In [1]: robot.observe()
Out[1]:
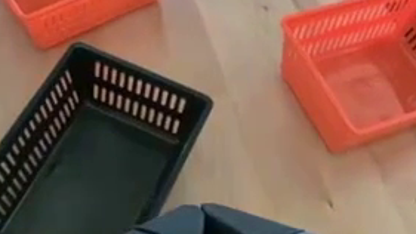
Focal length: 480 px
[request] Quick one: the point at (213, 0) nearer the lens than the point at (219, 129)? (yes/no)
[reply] no
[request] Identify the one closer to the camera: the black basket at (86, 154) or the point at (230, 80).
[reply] the black basket at (86, 154)
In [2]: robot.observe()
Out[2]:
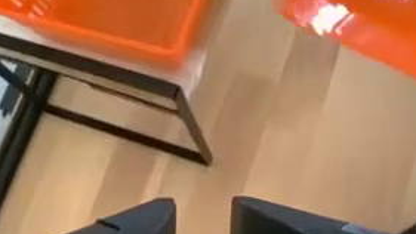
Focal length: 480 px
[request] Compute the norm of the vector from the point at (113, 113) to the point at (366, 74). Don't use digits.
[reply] twenty-six centimetres
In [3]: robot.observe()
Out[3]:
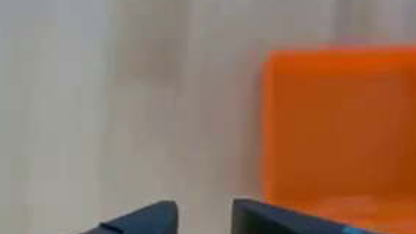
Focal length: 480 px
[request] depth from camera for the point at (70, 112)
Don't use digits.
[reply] thirty centimetres
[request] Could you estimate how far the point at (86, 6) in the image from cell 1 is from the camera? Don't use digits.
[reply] thirty-nine centimetres
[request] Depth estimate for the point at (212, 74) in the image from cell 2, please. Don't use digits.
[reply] fifty-two centimetres
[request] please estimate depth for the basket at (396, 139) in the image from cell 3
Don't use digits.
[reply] thirty-four centimetres
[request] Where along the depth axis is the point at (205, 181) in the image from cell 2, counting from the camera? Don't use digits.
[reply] forty-eight centimetres
